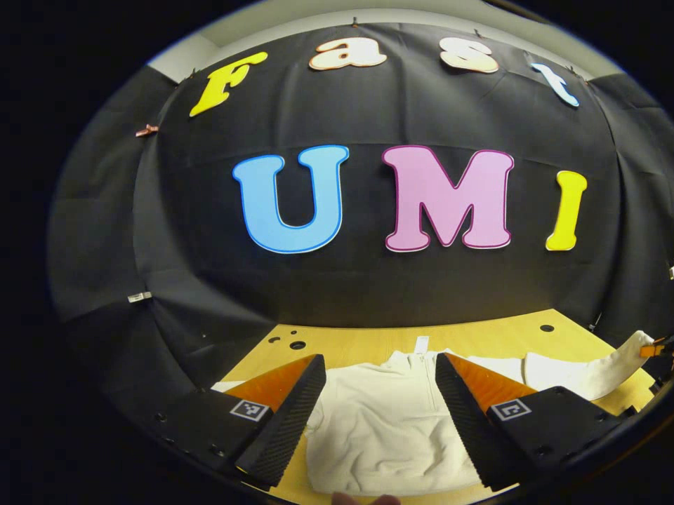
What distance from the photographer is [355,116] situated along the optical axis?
1.609ft

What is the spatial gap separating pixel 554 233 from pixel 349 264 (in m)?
0.654

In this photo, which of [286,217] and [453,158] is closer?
[453,158]

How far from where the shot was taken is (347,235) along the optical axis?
601 millimetres

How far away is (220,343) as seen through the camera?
750 mm

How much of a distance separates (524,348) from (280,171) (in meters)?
0.894

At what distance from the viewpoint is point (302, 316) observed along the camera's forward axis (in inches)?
29.57

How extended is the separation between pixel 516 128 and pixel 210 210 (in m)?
0.963

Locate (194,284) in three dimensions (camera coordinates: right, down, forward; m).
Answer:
(-0.556, 0.129, 0.731)

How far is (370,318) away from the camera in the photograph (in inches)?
27.54

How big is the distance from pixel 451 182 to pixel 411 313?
0.461 meters

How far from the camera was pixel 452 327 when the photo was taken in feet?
2.074

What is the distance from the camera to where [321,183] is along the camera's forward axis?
22.16 inches

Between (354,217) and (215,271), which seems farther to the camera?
(215,271)

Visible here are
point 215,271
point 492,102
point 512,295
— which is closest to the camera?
point 492,102

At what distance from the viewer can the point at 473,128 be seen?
42.5 cm

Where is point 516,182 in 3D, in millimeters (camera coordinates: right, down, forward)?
(471, -228, 436)

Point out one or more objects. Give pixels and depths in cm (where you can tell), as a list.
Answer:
- raised sleeve (591,375)
- wooden table (479,333): 56.0 cm
- white long-sleeved garment (380,428): 29.2 cm
